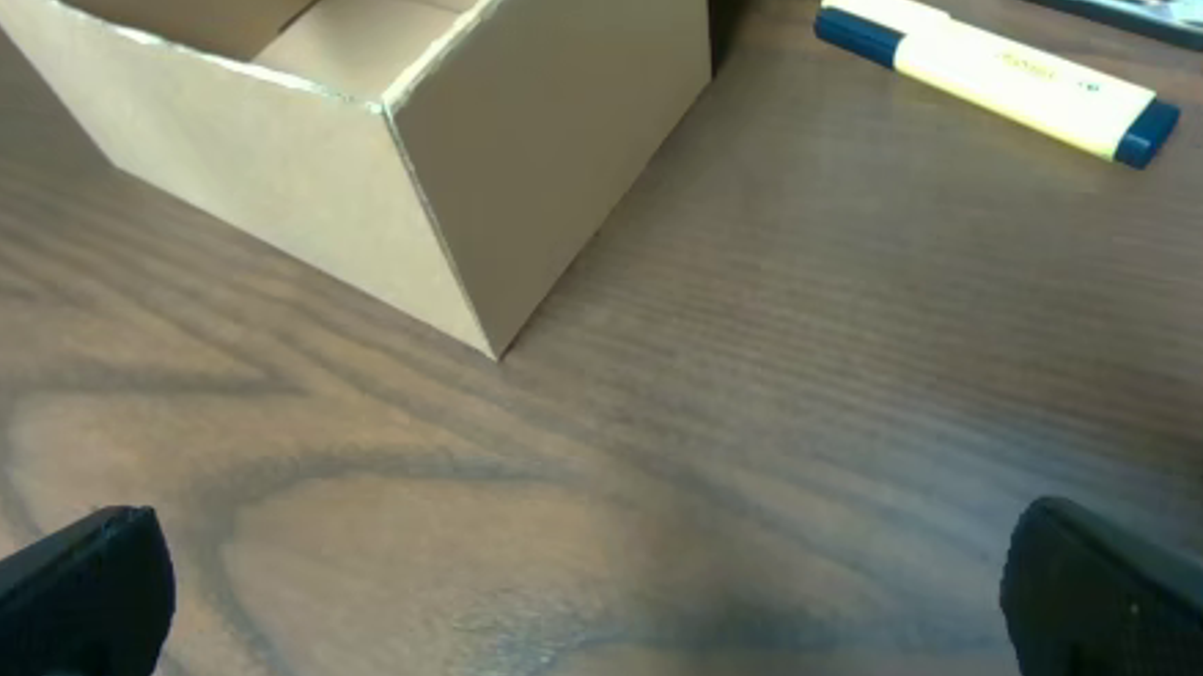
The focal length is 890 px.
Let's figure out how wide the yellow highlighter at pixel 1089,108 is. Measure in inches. roughly 0.9 inches
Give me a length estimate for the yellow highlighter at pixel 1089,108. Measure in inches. 4.5 inches.
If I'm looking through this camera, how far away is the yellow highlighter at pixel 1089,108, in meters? Maybe 0.266 meters.
